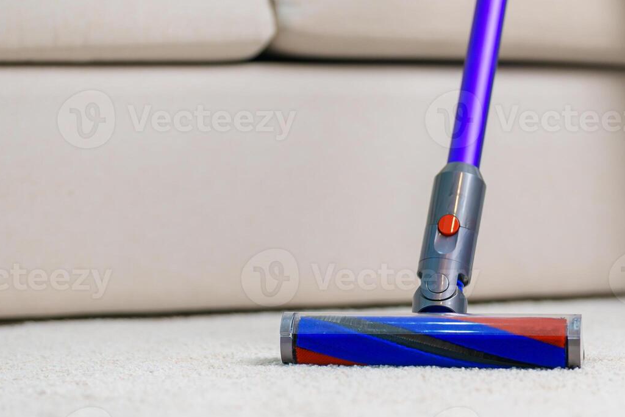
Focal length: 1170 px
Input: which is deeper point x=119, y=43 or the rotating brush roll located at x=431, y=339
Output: point x=119, y=43
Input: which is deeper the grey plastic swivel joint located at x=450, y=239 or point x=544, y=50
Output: point x=544, y=50
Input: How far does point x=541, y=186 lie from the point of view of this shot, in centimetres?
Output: approx. 140.7 centimetres
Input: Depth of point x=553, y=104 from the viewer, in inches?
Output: approx. 55.1 inches
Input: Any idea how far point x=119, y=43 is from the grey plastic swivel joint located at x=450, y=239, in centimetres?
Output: approx. 46.3 centimetres
